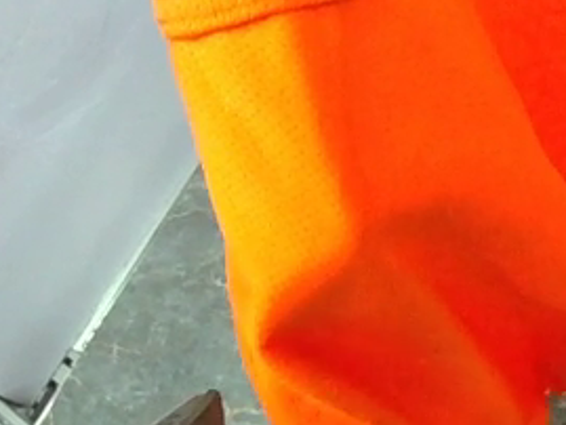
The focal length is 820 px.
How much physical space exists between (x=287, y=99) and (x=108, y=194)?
0.860m

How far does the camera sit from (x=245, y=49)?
5.94 inches

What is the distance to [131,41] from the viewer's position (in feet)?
3.160

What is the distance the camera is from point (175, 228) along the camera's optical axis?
3.045 feet

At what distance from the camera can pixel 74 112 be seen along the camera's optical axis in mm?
939

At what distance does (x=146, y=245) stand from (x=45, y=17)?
0.249m

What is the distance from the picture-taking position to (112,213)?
3.272 ft

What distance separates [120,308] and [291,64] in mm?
790

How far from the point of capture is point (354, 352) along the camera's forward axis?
0.156m

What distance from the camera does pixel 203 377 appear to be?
2.590 ft

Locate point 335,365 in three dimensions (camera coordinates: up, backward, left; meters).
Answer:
(-0.029, -0.155, -0.010)

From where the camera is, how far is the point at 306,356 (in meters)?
0.153

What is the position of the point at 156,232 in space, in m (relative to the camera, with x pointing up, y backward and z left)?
(-0.024, -0.943, 0.137)

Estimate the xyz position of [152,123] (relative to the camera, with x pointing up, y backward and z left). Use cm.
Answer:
(10.0, -100.4, 14.8)

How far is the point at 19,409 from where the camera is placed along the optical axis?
3.063ft
